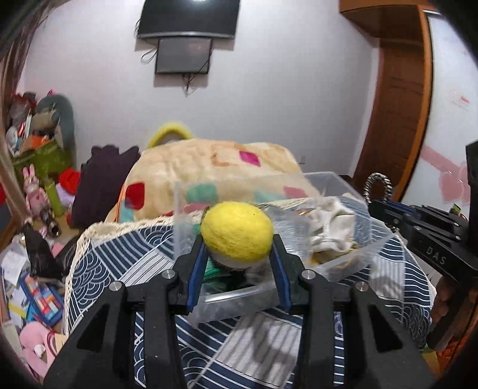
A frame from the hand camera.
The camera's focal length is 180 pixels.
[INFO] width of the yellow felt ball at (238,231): 4.2 centimeters.
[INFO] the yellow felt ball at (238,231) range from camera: 9.8 centimeters.
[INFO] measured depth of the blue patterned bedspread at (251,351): 12.8 centimeters.
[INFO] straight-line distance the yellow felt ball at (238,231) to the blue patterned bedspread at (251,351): 13.6 centimeters.
